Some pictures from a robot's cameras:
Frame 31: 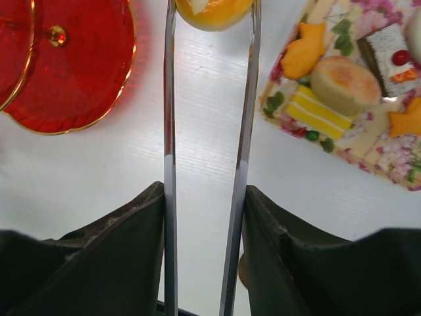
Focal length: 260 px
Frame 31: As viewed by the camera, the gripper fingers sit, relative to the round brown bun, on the left.
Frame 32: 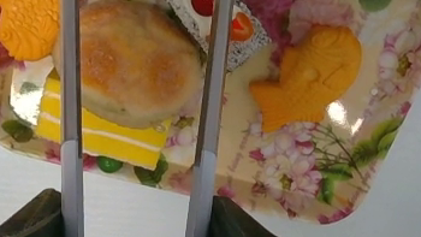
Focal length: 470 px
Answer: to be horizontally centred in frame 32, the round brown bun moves right.
